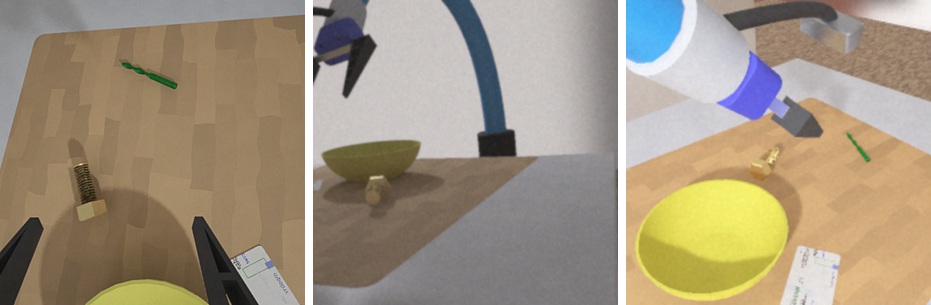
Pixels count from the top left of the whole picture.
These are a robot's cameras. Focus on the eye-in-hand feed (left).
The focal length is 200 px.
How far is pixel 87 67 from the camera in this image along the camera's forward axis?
0.964 feet

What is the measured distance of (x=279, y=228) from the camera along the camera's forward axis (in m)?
0.210

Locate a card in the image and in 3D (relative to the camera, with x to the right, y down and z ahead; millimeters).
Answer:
[263, 278], at (110, 125, 201)

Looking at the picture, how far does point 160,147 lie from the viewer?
0.248m

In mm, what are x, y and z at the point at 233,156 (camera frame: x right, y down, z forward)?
(94, 5, 233)

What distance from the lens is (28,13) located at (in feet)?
1.119

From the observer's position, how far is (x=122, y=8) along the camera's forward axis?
12.26 inches

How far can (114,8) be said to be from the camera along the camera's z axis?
0.313 meters

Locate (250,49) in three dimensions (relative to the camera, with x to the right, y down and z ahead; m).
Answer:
(0.127, -0.133, 0.262)

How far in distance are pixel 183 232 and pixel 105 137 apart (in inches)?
6.06

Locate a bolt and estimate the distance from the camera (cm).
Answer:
(87, 194), 22.2 cm

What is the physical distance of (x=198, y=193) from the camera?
9.03 inches

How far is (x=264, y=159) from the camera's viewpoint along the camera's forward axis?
8.98 inches

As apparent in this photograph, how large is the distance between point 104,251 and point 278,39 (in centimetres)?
34.1

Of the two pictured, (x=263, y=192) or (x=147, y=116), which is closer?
(x=263, y=192)

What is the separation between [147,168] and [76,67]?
0.196 m

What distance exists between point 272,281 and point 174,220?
108 millimetres
